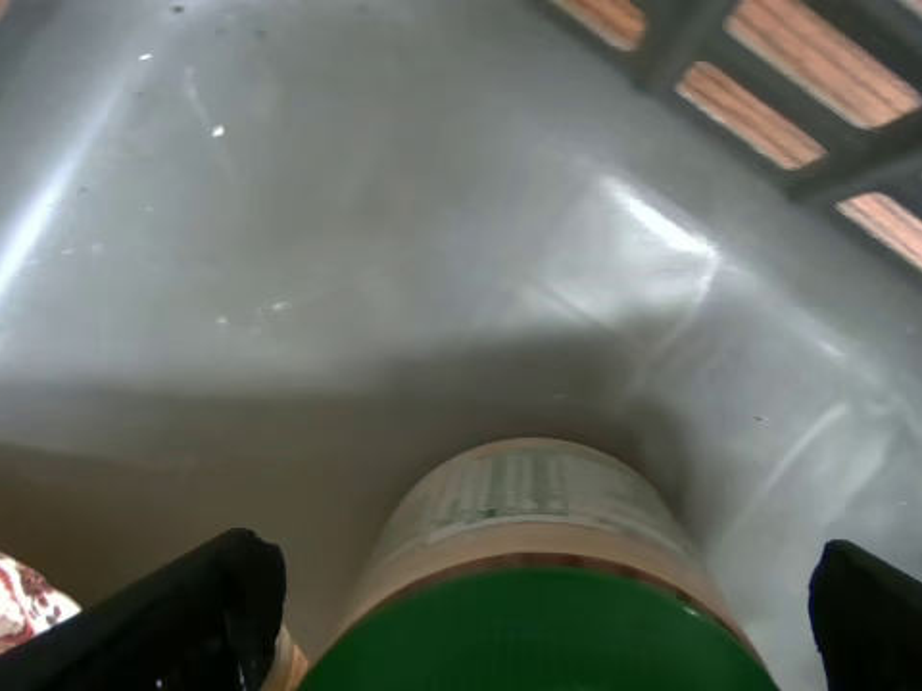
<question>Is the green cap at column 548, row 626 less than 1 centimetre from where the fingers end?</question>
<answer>no</answer>
